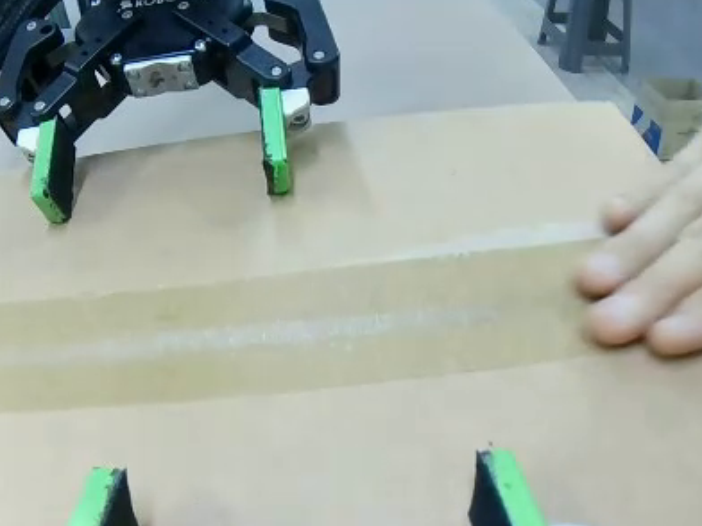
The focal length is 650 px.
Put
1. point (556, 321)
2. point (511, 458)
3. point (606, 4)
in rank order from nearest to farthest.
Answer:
point (511, 458)
point (556, 321)
point (606, 4)

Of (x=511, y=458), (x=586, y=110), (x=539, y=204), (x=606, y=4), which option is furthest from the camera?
(x=606, y=4)

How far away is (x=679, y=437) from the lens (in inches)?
6.03

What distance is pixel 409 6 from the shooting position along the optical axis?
2.208ft

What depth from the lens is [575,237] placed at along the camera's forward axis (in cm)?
23.1

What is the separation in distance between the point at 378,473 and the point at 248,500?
32mm

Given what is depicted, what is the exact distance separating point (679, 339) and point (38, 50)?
278 millimetres

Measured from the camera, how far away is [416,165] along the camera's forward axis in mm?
264

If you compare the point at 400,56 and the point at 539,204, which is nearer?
the point at 539,204

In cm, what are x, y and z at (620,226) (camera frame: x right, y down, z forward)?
(9.9, -1.4, 22.4)

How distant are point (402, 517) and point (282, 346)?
0.238 ft

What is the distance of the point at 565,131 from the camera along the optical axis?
0.281 m

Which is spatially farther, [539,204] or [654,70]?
[654,70]

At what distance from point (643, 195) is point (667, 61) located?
8.726 ft

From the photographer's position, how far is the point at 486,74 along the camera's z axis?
0.546 meters

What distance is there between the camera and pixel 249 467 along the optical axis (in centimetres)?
15.3

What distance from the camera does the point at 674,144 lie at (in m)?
1.870

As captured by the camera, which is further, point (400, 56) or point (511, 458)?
point (400, 56)

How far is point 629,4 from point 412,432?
2.576m

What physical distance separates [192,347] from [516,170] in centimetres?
14.8

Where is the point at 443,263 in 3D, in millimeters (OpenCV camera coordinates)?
(32, 0, 223)

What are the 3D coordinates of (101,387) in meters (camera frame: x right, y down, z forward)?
(-0.072, 0.036, 0.177)

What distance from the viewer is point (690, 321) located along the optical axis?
183 mm
